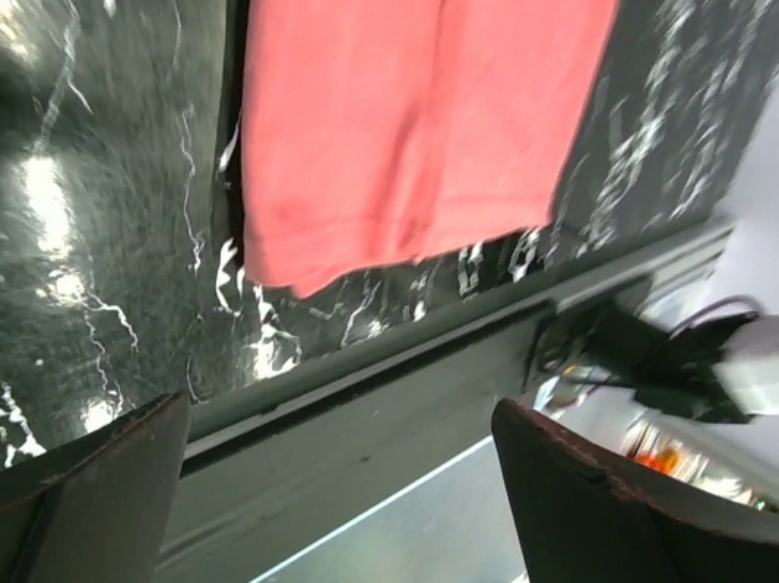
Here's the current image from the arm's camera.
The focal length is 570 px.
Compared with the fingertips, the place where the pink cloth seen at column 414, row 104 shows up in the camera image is higher.
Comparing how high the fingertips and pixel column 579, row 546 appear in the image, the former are higher.
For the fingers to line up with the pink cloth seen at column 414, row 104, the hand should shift 3.2 cm right.
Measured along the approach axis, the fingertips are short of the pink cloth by 17.2 cm.
